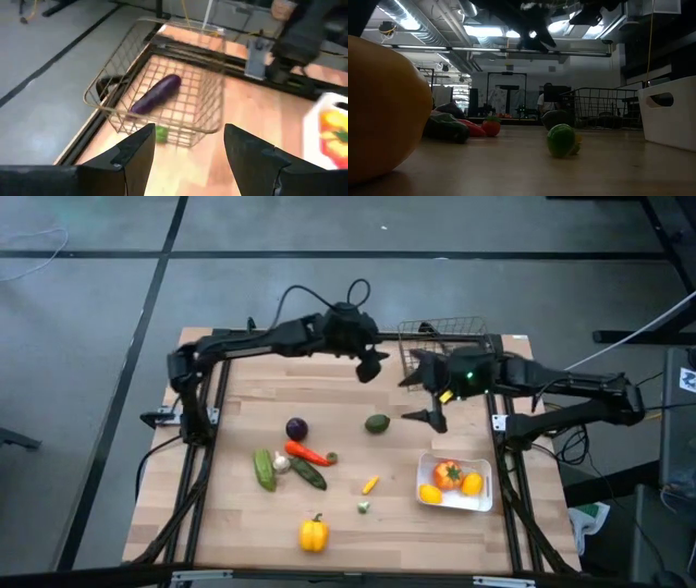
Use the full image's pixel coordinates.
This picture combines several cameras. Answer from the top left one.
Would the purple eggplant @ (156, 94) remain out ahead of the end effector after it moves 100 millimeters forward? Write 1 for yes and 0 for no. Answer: 1
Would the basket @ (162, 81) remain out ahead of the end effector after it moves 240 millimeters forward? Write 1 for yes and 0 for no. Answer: 1
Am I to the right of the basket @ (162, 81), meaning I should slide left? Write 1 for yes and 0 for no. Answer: 1
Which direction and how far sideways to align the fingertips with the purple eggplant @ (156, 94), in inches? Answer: 2.2 left
